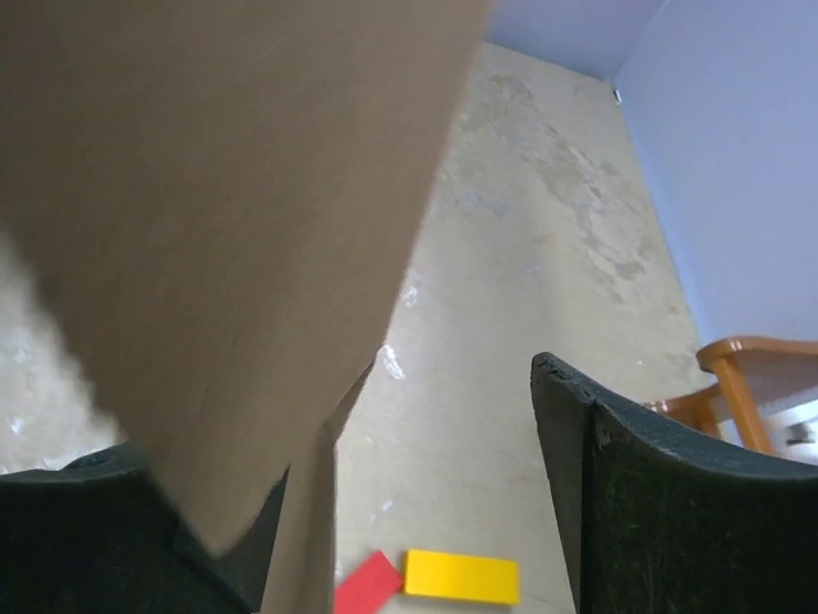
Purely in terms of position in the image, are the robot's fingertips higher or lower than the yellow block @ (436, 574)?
higher
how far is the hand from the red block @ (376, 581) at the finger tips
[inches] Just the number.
9.9
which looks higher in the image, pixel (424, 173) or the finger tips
pixel (424, 173)
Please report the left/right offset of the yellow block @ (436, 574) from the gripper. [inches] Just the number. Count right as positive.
0.6
